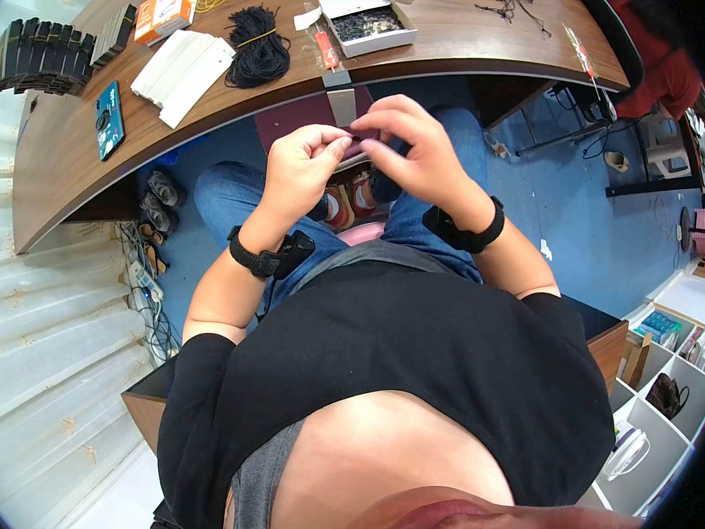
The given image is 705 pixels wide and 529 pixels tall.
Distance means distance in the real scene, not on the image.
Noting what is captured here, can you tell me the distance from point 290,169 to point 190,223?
1.022 metres

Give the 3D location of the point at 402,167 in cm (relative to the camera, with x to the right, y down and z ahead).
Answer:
(4.8, -9.0, 23.9)

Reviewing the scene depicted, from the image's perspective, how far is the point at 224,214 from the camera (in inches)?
18.03

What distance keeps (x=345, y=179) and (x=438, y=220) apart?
564mm

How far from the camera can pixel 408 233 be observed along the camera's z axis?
489 mm

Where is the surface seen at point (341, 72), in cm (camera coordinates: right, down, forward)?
(-0.8, -22.8, 26.6)

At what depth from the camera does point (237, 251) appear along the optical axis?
0.931 feet

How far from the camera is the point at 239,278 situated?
0.971 ft

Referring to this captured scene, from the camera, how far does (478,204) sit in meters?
0.261

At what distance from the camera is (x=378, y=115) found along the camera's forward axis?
8.81 inches

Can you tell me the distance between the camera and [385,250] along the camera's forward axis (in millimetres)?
397

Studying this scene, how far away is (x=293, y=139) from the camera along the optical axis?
229mm

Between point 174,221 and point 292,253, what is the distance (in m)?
1.019

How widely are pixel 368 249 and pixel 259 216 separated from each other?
7.31 inches

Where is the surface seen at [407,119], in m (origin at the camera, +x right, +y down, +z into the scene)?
(0.053, -0.131, 0.220)

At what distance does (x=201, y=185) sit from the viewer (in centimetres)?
44.8

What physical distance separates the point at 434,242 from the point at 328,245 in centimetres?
19.7
